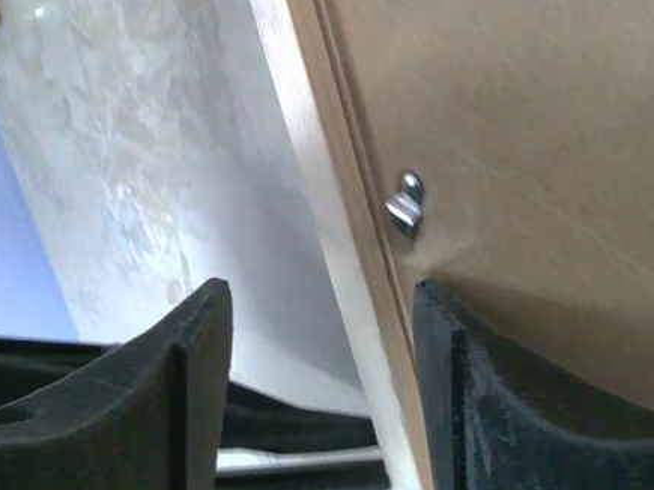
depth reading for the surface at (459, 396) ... 3.9 inches
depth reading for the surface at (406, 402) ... 6.5 inches
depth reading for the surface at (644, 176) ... 4.1 inches
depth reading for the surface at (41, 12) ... 12.8 inches
